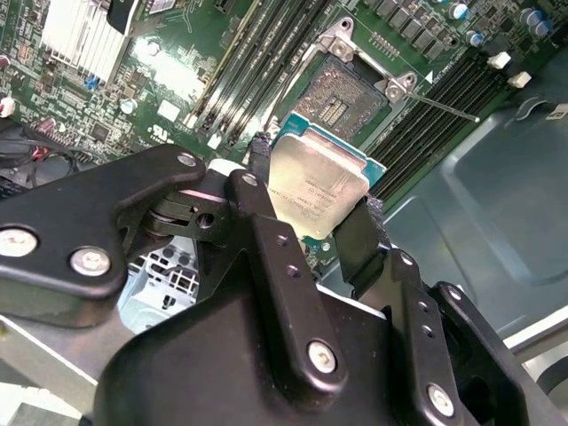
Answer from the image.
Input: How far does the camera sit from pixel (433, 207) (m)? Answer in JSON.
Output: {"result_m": 0.25}
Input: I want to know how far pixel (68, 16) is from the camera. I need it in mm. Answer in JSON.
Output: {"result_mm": 211}
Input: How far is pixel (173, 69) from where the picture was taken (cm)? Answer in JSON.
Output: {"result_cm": 24}
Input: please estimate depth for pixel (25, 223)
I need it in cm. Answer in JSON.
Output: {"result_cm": 6}
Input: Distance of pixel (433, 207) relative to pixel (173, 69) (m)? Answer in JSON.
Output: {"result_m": 0.20}
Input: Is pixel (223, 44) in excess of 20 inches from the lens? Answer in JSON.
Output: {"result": false}
